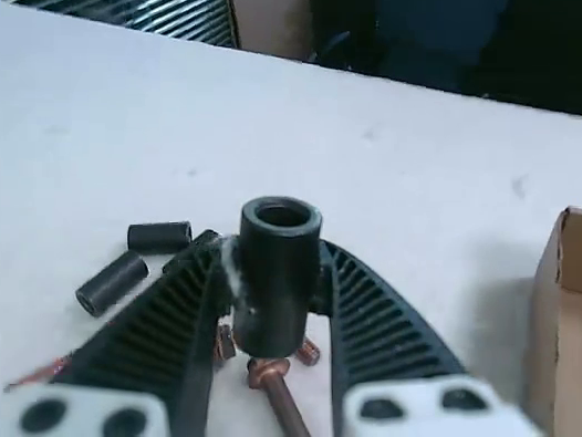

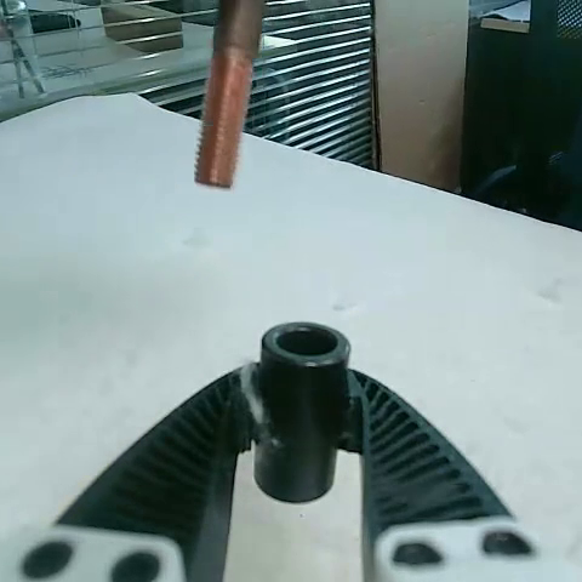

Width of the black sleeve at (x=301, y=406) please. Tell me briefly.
The real width of the black sleeve at (x=301, y=406) is roughly 23 millimetres.
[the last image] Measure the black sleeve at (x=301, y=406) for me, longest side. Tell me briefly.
The estimate for the length of the black sleeve at (x=301, y=406) is 43 millimetres.
